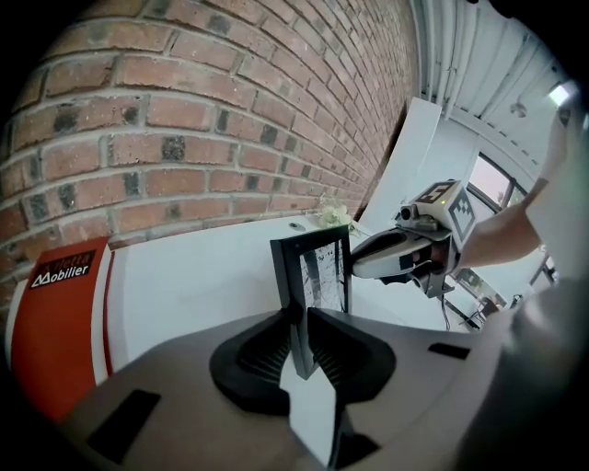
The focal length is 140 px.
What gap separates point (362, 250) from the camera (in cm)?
18.2

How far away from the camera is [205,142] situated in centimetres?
19.6

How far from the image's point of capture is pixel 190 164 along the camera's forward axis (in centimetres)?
19.9

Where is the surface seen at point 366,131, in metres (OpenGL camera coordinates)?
(0.365, 0.554, -0.574)

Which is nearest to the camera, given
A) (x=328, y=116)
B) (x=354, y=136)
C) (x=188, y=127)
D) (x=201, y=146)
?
(x=188, y=127)

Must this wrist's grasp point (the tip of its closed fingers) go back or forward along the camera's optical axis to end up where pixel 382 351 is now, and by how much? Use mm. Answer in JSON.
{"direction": "back", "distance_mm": 67}

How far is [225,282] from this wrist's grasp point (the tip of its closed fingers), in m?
0.153

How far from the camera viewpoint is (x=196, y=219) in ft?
0.868

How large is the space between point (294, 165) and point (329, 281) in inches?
14.74

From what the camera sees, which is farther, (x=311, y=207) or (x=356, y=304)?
(x=311, y=207)

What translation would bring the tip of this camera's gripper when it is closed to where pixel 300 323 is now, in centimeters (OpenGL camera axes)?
(-0.5, -2.0, 0.3)

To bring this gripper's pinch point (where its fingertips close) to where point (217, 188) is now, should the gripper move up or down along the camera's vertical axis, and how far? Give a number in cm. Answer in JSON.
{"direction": "up", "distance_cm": 15.9}

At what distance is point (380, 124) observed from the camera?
2.102ft

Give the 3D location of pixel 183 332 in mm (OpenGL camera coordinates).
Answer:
(-134, -114, -118)

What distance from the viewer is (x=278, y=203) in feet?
1.431

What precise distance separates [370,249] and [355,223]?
0.623 m

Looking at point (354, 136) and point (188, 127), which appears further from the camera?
point (354, 136)

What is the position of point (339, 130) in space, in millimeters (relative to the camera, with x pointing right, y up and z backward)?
(160, 402, -433)

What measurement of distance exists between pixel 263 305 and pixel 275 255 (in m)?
0.130

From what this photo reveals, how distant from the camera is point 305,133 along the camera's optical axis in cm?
34.6

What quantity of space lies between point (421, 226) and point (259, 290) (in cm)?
25.8

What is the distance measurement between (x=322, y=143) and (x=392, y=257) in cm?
44.4

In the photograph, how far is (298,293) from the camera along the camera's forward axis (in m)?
0.106

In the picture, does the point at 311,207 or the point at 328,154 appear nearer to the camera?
the point at 328,154

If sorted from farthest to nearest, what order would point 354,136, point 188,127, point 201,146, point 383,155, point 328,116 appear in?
point 383,155, point 354,136, point 328,116, point 201,146, point 188,127

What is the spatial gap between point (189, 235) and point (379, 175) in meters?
1.387

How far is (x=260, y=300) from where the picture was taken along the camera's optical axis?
0.653 ft
